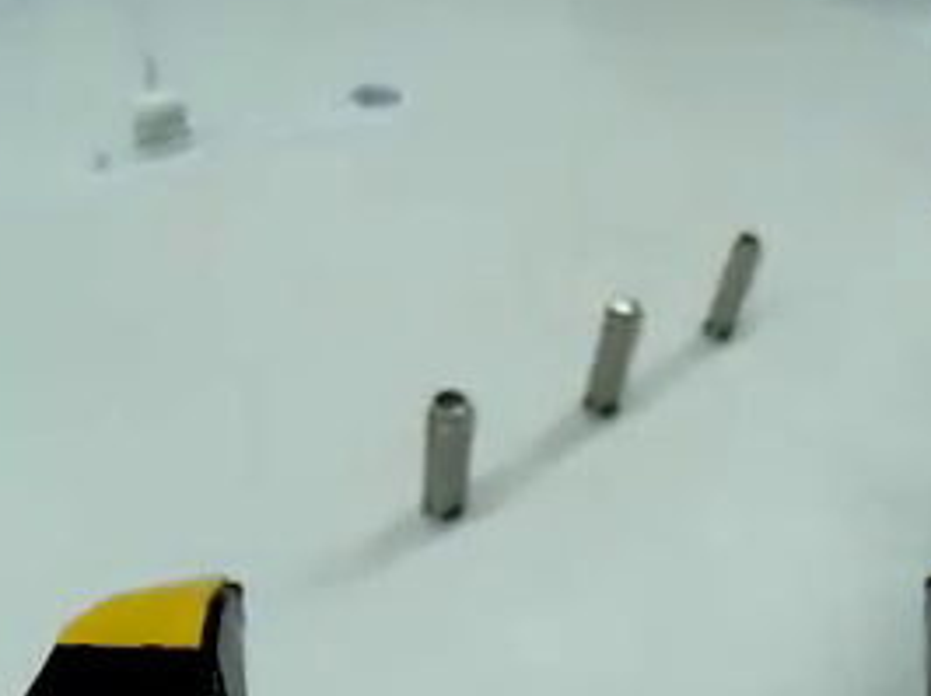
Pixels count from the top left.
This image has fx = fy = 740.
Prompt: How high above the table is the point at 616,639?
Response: 0.0 cm

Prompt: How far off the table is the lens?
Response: 22.7 cm

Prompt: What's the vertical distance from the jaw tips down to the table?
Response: 11.6 cm

